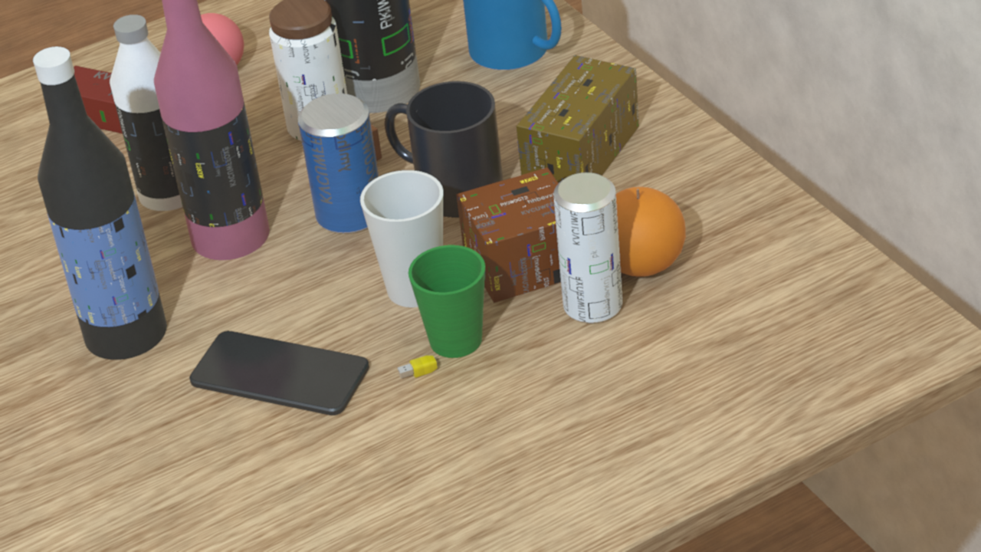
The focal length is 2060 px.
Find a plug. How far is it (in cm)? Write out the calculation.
Position in the image: (418, 367)
Edge pixels: (398, 374), (435, 361)
Size in the image = √((435 - 398)² + (374 - 361)²) = 39 px
Physical size ≈ 3.4 cm
Distance from the camera = focal length · physical size / size in the image = 2060 · 3.4 / 39 = 179.6 cm
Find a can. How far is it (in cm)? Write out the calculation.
Position in the image: (588, 247)
Edge pixels: (558, 249), (618, 246)
Size in the image = √((618 - 558)² + (249 - 246)²) = 60 px
Physical size ≈ 5.2 cm
Distance from the camera = focal length · physical size / size in the image = 2060 · 5.2 / 60 = 178.5 cm
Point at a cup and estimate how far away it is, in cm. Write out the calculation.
Position in the image: (402, 225)
Edge pixels: (401, 171), (401, 305)
Size in the image = 305 - 171 = 134 px
Physical size ≈ 12.2 cm
Distance from the camera = focal length · physical size / size in the image = 2060 · 12.2 / 134 = 187.6 cm
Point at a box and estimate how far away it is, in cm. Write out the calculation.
Position in the image: (513, 233)
Edge pixels: (500, 181), (533, 290)
Size in the image = √((533 - 500)² + (290 - 181)²) = 114 px
Physical size ≈ 10.5 cm
Distance from the camera = focal length · physical size / size in the image = 2060 · 10.5 / 114 = 189.7 cm
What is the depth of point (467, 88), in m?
1.958
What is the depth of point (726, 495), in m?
1.653
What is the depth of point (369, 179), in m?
1.926
